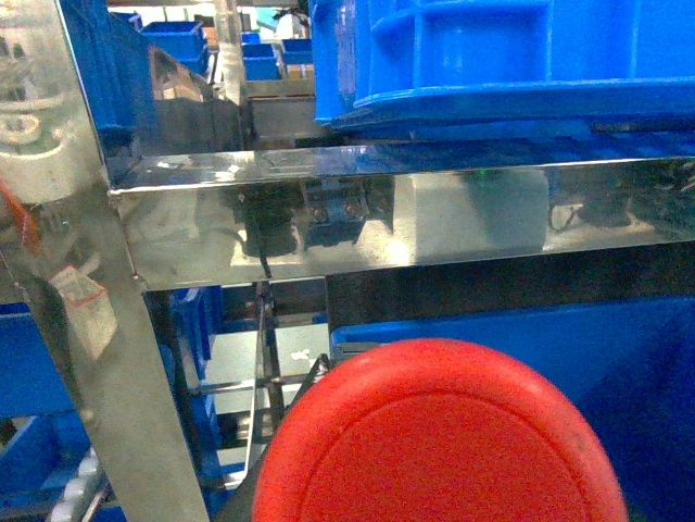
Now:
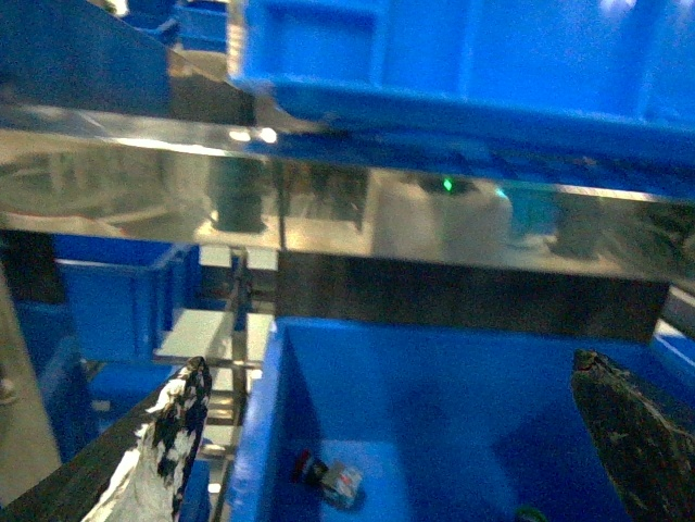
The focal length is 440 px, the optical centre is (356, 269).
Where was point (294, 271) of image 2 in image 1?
[344, 281]
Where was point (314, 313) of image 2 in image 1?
[368, 320]
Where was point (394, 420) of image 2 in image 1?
hidden
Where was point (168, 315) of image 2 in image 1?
[206, 344]
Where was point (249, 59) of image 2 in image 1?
[412, 76]
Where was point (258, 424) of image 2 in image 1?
hidden
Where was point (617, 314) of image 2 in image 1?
[664, 273]
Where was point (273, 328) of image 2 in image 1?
[331, 339]
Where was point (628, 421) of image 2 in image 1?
on the gripper
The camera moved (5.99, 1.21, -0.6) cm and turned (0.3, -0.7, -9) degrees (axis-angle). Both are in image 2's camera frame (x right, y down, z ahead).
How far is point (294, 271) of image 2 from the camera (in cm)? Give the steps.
In image 1: (344, 281)
Lens distortion: small
Corrected for the turn = (344, 281) rotated by (-0.3, 0.7, 9) degrees = (347, 282)
Parallax in x = 347 - 294 = 53 px
Pixels from centre = 347 - 356 = -9 px
Depth = (focal length * move right - pixels from centre * move ahead) / parallax = (440 * 5.99 - (-9) * (-0.6)) / 53 = (2635.6 - 5.4) / 53 = 2630.2 / 53 = 49.6 cm
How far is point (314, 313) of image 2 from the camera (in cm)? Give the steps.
In image 1: (368, 320)
Lens distortion: small
Corrected for the turn = (368, 320) rotated by (-0.3, 0.7, 9) degrees = (365, 324)
Parallax in x = 365 - 314 = 51 px
Pixels from centre = 365 - 356 = 9 px
Depth = (focal length * move right - pixels from centre * move ahead) / parallax = (440 * 5.99 - 9 * (-0.6)) / 51 = (2635.6 - (-5.4)) / 51 = 2641 / 51 = 51.8 cm
